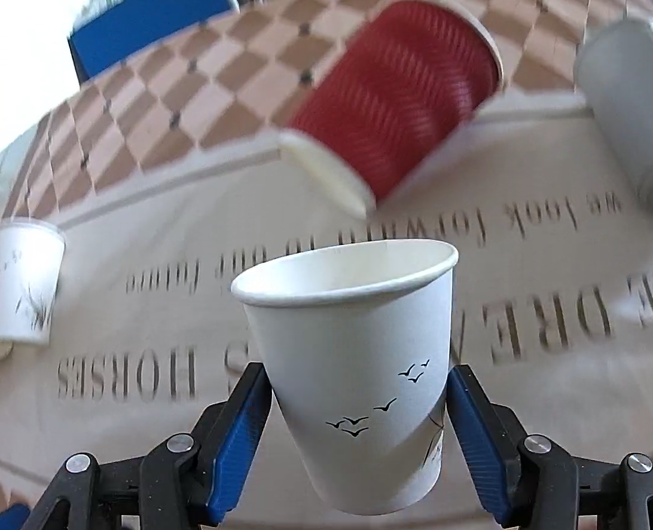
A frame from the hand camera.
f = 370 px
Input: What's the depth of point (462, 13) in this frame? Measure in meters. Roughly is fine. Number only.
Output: 0.15
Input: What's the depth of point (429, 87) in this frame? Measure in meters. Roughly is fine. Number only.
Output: 0.16
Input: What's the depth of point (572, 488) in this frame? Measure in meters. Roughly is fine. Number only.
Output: 0.05
